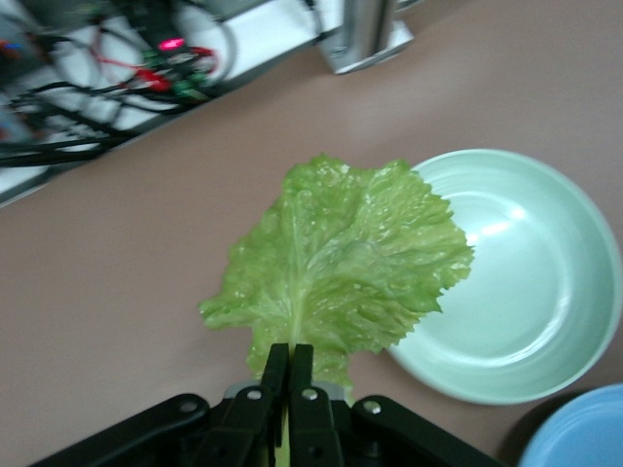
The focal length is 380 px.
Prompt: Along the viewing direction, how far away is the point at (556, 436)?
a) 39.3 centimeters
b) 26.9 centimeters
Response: b

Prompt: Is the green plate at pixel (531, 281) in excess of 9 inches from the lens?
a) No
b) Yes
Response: b

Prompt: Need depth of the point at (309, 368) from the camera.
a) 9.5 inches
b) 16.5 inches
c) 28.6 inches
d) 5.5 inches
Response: d

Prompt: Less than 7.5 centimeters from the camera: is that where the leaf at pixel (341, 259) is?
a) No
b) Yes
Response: a

